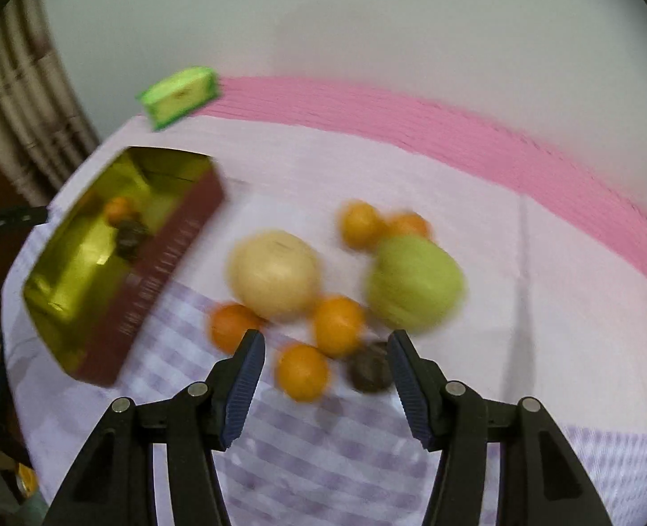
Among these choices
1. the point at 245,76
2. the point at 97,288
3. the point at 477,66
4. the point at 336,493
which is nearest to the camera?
the point at 336,493

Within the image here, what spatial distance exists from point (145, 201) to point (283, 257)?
0.221 meters

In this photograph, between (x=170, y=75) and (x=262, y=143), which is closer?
(x=262, y=143)

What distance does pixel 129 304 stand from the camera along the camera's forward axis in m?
0.170

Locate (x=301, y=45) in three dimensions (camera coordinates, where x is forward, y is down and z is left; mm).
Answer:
(340, -352, 36)

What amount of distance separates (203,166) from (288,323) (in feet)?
0.576

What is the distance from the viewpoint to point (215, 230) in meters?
0.242

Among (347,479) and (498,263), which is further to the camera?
(498,263)

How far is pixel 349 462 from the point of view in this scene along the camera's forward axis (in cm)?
14.5

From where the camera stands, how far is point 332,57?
1.135 ft

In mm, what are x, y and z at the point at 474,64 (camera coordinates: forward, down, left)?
(267, -279, -211)

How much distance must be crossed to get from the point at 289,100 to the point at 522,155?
13.99 inches

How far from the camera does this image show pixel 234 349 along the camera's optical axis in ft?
0.528

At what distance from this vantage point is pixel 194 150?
312 mm

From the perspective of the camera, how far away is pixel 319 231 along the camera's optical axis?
23.6 cm

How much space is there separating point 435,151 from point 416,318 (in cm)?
23.5

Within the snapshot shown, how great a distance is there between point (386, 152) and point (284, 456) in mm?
309

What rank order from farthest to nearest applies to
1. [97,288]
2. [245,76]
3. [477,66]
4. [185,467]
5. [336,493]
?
[245,76]
[477,66]
[97,288]
[336,493]
[185,467]

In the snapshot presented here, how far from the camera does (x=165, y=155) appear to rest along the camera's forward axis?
25.0 centimetres

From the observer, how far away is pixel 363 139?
30.4 cm

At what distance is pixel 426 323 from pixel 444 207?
142 millimetres

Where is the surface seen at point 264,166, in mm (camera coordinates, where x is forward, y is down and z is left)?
(284, -106, 65)

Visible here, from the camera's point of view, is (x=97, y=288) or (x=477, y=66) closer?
(x=97, y=288)
